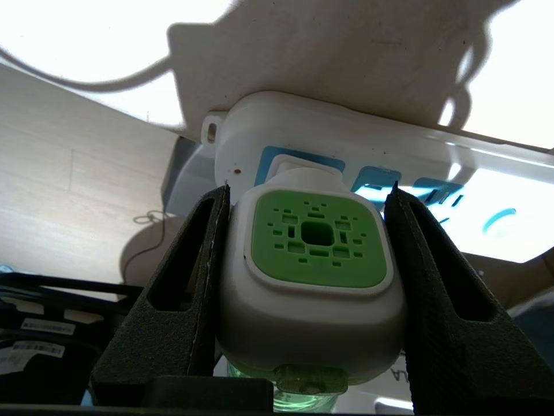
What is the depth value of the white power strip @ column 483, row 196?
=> around 17.9 cm
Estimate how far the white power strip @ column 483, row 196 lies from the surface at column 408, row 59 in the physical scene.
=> around 7.4 cm
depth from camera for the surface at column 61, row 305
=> around 33.5 cm
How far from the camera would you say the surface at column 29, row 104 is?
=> around 105.0 cm
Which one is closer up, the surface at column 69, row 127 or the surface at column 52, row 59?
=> the surface at column 52, row 59
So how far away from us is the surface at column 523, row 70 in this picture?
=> around 16.7 cm
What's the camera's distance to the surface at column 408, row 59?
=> around 16.8 cm
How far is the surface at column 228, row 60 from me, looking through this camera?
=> around 17.6 cm
